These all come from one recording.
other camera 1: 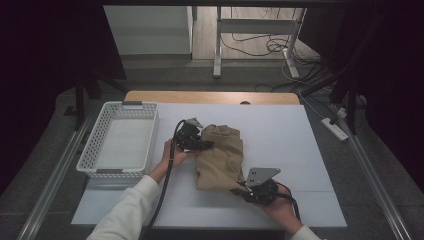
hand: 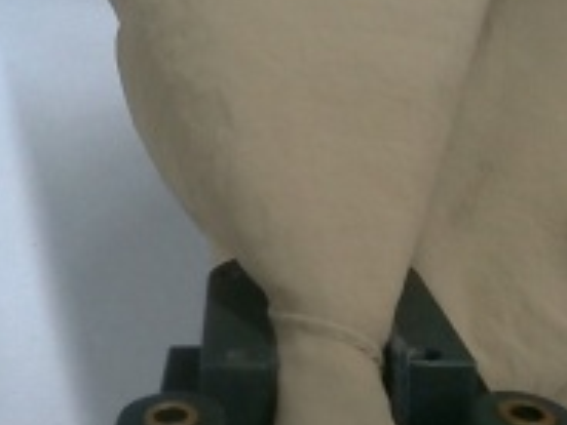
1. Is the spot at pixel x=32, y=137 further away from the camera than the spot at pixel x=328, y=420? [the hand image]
yes
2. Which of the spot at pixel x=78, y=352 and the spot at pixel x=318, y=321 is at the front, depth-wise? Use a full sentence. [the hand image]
The nearer to the camera, of the spot at pixel x=78, y=352 and the spot at pixel x=318, y=321, is the spot at pixel x=318, y=321.
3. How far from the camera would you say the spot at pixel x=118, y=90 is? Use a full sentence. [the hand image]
The photo places the spot at pixel x=118, y=90 at a depth of 21.8 cm.
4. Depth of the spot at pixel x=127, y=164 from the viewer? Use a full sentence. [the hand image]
The photo places the spot at pixel x=127, y=164 at a depth of 19.9 cm.
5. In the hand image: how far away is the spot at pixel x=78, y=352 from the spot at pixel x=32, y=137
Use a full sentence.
Between the spot at pixel x=32, y=137 and the spot at pixel x=78, y=352, the distance is 7.5 cm.
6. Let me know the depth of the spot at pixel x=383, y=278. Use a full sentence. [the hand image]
The distance from the camera to the spot at pixel x=383, y=278 is 8.9 cm.
